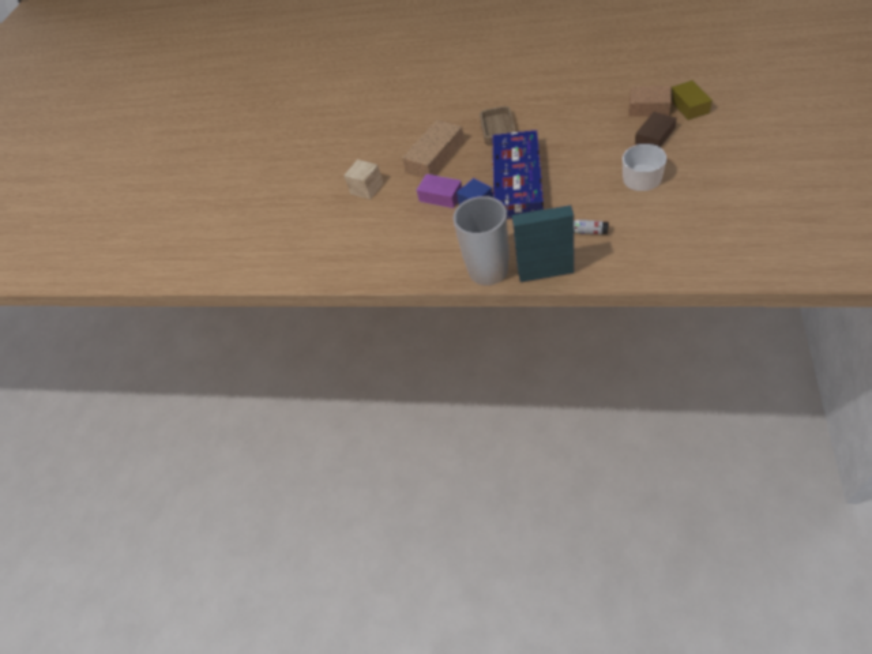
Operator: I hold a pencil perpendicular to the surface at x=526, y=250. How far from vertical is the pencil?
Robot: About 90 deg.
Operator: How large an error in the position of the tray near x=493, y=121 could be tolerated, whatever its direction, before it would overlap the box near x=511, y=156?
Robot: About 10 mm.
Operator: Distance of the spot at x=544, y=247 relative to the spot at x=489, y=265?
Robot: About 74 mm.
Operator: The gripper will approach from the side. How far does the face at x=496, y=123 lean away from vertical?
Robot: About 89 deg.
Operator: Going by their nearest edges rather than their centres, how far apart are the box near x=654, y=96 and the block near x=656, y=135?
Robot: About 14 mm.
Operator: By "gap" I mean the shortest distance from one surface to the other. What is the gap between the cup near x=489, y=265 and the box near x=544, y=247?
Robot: About 8 mm.
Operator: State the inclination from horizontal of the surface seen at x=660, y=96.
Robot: About 2 deg.
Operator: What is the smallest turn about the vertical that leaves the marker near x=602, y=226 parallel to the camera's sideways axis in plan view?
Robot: About 15 deg.
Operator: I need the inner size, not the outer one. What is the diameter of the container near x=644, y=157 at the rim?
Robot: About 57 mm.
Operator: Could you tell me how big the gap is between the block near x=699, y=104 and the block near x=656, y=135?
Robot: About 27 mm.
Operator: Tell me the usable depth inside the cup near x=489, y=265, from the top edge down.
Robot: About 104 mm.
